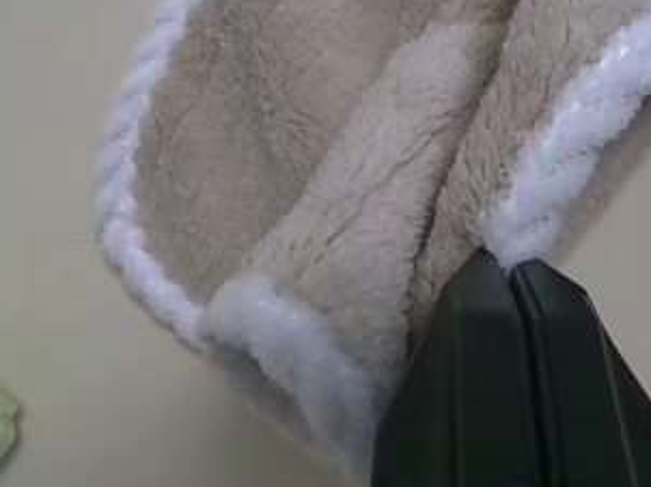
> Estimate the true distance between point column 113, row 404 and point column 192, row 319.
About 3.4 cm.
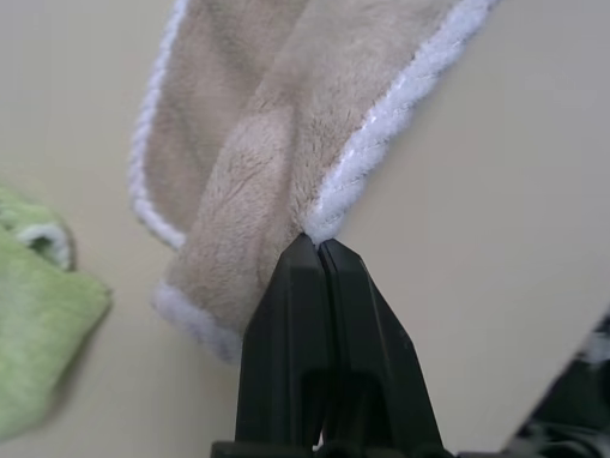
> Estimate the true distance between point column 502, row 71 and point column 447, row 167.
About 4.3 cm.
